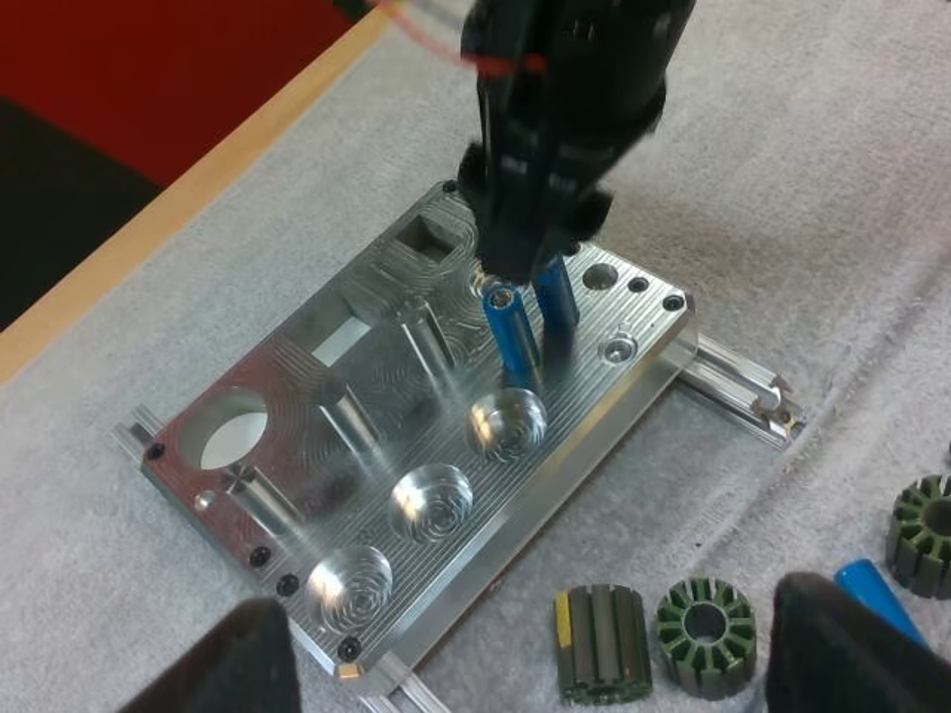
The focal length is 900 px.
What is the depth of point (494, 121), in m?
0.30
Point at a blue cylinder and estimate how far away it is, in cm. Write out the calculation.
Position in the image: (502, 305)
Opposite edges: (493, 334), (527, 322)
Apparent span = √((527 - 493)² + (334 - 322)²) = 36 px
Physical span ≈ 1.6 cm
Depth = focal length × physical span / apparent span = 900 × 1.6 / 36 = 40.0 cm
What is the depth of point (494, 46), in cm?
28.2
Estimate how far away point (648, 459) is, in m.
0.45
